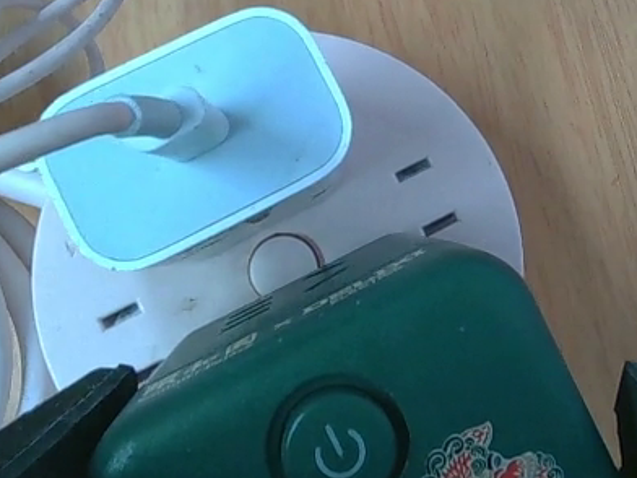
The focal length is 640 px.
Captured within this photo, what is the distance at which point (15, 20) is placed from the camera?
189mm

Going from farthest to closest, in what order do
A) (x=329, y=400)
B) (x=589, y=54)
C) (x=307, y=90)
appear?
(x=589, y=54), (x=307, y=90), (x=329, y=400)

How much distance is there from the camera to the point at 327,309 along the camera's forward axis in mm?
76

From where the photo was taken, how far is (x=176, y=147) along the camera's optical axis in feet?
0.318

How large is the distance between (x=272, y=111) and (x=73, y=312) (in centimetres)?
6.7

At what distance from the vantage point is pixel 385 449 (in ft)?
0.232

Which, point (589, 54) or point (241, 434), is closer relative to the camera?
point (241, 434)

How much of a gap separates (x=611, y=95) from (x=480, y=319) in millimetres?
114

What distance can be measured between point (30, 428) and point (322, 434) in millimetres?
34

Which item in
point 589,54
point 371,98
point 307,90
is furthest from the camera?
point 589,54

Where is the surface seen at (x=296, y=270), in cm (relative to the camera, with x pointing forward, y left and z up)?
(13.1, 0.4, -0.6)

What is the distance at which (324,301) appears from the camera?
0.081m

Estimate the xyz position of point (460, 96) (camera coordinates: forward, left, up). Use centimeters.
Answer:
(16.5, -3.8, 3.8)

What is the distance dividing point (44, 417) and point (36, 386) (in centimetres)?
8.9

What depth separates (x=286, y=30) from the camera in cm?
10.2

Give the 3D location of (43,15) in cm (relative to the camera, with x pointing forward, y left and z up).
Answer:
(18.5, 7.9, 6.4)

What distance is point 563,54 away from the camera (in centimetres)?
16.1

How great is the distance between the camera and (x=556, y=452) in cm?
7.1

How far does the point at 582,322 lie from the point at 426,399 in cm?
9.9

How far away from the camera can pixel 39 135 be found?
8.0 centimetres

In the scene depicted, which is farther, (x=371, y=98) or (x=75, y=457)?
(x=371, y=98)

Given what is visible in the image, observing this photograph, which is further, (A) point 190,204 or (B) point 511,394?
(A) point 190,204

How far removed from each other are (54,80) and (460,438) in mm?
161
